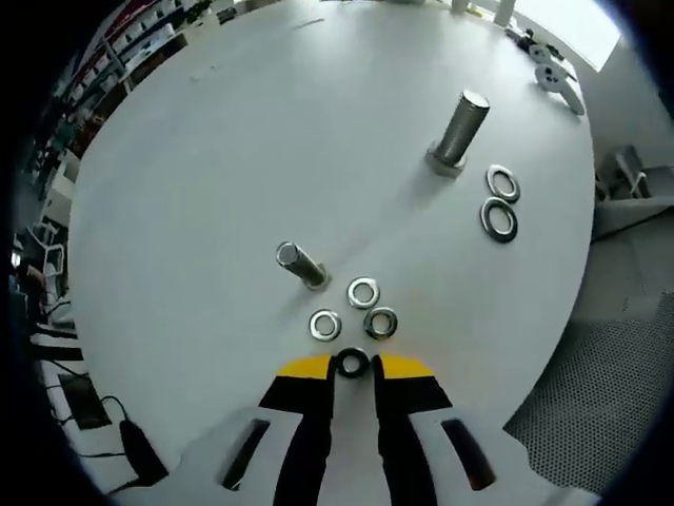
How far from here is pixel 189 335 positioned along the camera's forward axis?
12.7cm

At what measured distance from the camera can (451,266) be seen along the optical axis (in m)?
0.135

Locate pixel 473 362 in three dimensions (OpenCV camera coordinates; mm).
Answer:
(81, 69, 120)

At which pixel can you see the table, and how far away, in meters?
[211,158], 0.162 meters

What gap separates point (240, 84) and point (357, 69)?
14.8 cm

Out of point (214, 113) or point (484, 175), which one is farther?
point (214, 113)

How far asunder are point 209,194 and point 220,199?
16 mm

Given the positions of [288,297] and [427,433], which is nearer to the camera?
[427,433]

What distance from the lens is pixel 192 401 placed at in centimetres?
11.4

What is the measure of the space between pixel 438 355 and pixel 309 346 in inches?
3.17

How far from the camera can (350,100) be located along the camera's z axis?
0.565ft

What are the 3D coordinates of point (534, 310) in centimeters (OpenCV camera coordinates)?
(14.1, 4.1, 12.5)

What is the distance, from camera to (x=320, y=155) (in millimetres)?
156

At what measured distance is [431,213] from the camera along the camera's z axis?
143 millimetres

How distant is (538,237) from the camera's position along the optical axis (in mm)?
138

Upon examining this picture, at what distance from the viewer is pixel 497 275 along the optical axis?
132mm

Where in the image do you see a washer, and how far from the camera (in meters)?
(352,364), 0.123 meters

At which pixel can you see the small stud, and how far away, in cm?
(301, 264), 8.4 cm

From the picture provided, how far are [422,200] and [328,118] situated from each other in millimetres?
109
